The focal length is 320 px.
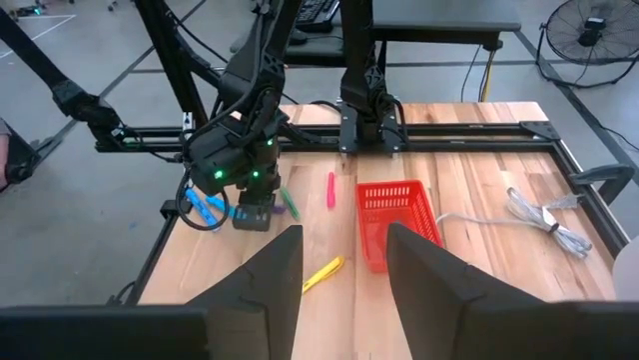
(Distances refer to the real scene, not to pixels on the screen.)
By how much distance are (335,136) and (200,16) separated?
372.0 cm

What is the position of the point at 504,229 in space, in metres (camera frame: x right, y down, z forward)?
(0.316, 0.079, 0.538)

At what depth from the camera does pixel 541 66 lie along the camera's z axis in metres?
2.512

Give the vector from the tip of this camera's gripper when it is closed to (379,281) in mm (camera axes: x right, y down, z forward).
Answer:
(87, 133, 384)

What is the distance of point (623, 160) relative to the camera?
177.9 centimetres

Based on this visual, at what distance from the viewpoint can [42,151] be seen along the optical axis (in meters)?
2.165

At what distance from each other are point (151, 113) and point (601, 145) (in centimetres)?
296.7

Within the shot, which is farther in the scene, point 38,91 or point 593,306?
point 38,91

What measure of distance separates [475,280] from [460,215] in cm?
54.6

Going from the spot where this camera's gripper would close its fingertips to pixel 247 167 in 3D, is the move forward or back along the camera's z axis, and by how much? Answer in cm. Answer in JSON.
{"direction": "forward", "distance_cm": 34.8}

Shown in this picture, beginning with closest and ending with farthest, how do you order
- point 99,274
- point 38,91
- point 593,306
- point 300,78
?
point 593,306
point 99,274
point 300,78
point 38,91

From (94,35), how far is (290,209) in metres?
4.236

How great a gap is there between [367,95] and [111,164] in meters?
2.016

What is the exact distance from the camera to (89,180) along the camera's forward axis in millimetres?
1952

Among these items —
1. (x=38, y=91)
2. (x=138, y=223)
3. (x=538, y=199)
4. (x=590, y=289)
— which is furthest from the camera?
(x=38, y=91)

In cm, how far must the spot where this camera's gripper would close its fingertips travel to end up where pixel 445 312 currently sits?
4.6

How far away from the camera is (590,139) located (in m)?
1.914

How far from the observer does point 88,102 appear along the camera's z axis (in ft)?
2.205

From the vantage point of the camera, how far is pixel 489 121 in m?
0.735

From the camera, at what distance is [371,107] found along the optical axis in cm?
61.7

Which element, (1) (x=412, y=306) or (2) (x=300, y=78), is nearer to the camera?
(1) (x=412, y=306)

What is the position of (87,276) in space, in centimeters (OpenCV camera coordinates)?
(-106.4, 43.8, 149.0)

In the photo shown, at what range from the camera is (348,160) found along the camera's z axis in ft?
2.253

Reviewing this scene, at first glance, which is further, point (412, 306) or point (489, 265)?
point (489, 265)

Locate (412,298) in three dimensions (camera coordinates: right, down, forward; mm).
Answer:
(25, 30, 83)

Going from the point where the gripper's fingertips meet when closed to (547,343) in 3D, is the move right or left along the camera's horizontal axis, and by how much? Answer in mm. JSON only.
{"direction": "right", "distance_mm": 20}

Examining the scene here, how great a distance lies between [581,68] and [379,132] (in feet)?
8.854
